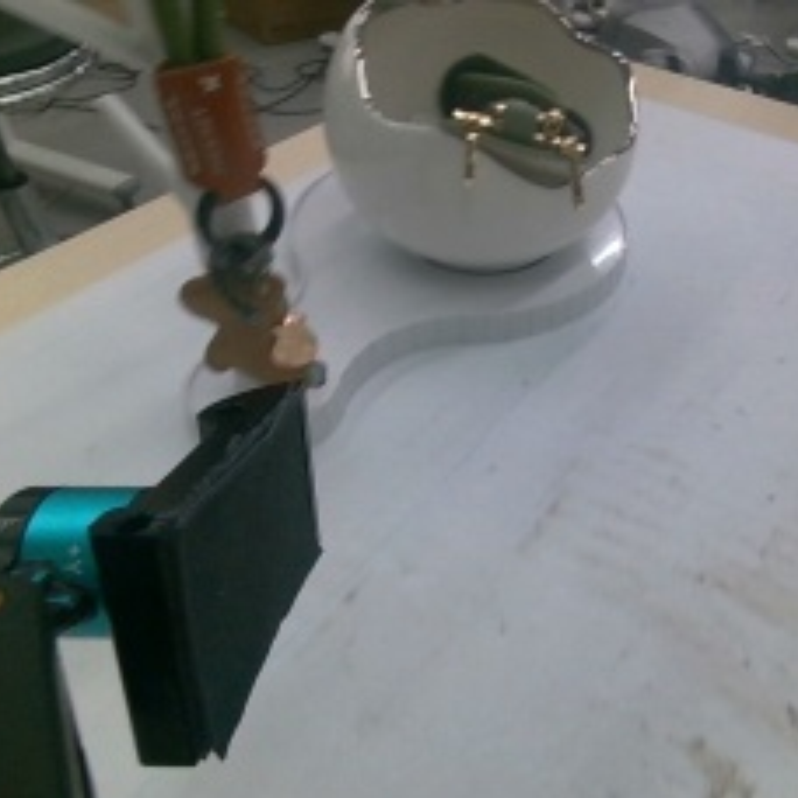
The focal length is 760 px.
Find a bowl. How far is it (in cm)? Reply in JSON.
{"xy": [477, 173], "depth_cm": 28.3}
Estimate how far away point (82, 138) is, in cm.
179.2
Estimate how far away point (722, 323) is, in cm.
36.6
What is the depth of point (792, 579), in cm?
25.1
